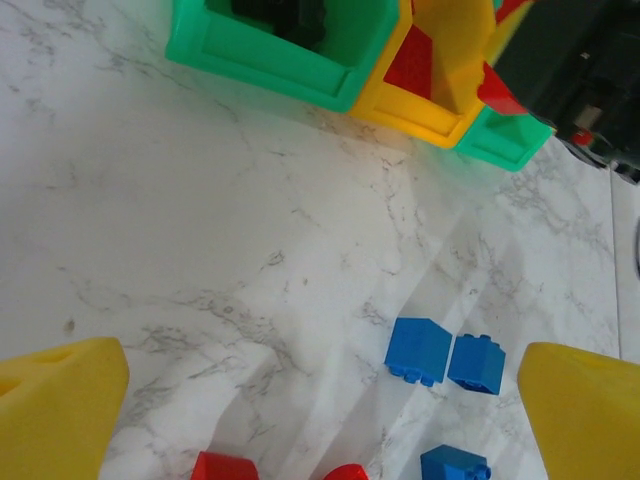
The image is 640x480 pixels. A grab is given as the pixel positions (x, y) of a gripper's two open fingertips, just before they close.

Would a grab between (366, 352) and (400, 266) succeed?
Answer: No

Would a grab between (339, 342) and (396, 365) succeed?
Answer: No

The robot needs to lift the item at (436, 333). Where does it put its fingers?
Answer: [[386, 388], [413, 306]]

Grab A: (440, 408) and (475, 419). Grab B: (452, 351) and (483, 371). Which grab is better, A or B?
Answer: B

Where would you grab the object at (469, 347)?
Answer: [[453, 400], [481, 327]]

